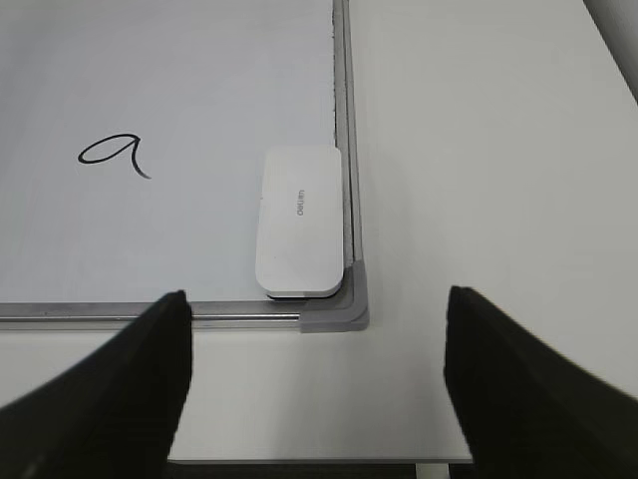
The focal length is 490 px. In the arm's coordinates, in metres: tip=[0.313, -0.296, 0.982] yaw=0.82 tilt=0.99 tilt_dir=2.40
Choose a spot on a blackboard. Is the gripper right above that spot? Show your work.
Blackboard: pixel (159, 230)
Where the gripper would land: (317, 447)
Error right in the image: about -0.121 m
Error up in the image: about 0.161 m
Image right, in the arm's axes = (cos(yaw), sin(yaw)) = (cos(0.82), sin(0.82)) = (0.682, 0.731)
Image up, in the arm's axes = (-sin(yaw), cos(yaw)) = (-0.731, 0.682)
Move = error right * image right + error up * image up = -0.121 * (0.682, 0.731) + 0.161 * (-0.731, 0.682) = (-0.200, 0.021) m
Target = tip + move = (0.313, -0.296) + (-0.200, 0.021) = (0.113, -0.275) m
Distance to move = sqrt((-0.200)^2 + 0.021^2) = 0.201 m
Lined up (within 0.02 m)? 0.201 >= 0.02, so no
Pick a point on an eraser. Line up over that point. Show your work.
Eraser: pixel (298, 222)
Where the gripper would land: (317, 447)
Error right in the image: about -0.011 m
Error up in the image: about 0.143 m
Image right, in the arm's axes = (cos(yaw), sin(yaw)) = (cos(0.82), sin(0.82)) = (0.682, 0.731)
Image up, in the arm's axes = (-sin(yaw), cos(yaw)) = (-0.731, 0.682)
Move = error right * image right + error up * image up = -0.011 * (0.682, 0.731) + 0.143 * (-0.731, 0.682) = (-0.112, 0.089) m
Target = tip + move = (0.313, -0.296) + (-0.112, 0.089) = (0.201, -0.207) m
Distance to move = sqrt((-0.112)^2 + 0.089^2) = 0.143 m
Lined up before the move (within 0.02 m)? 0.143 >= 0.02, so no
